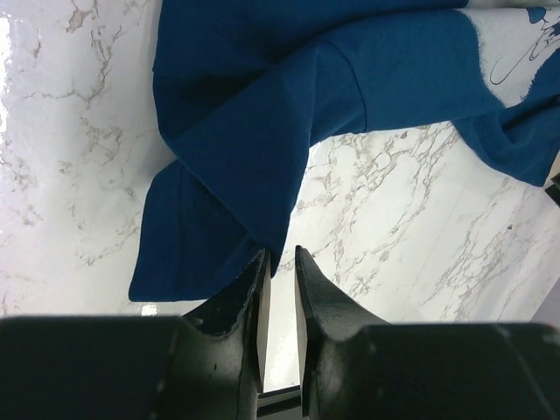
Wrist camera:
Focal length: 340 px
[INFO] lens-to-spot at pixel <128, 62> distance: 17 cm
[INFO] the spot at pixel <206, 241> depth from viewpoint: 19 cm
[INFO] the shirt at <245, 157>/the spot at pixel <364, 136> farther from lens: The spot at pixel <364, 136>
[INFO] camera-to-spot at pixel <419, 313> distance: 45 cm
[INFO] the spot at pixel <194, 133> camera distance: 18 cm
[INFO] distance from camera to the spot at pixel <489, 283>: 53 cm
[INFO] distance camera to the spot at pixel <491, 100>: 29 cm
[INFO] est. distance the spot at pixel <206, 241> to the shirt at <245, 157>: 5 cm
